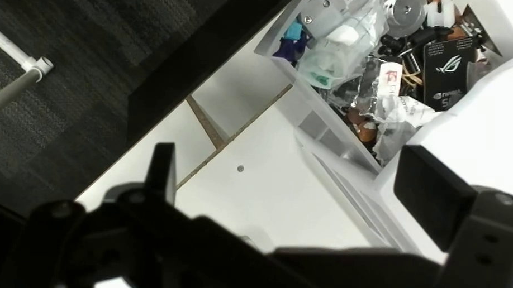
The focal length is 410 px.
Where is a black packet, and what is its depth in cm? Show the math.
Location: (449, 72)
Opposite edges: (423, 72), (467, 73)
Span in the image = √((467 - 423)² + (73 - 72)²) = 44 px
Real span ≈ 3.9 cm
Depth = focal length × real span / span in the image = 410 × 3.9 / 44 = 36.3 cm
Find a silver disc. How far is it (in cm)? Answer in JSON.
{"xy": [404, 8], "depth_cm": 33.1}
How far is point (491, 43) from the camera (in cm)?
34.4
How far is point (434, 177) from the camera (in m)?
0.14
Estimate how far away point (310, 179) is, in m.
0.50
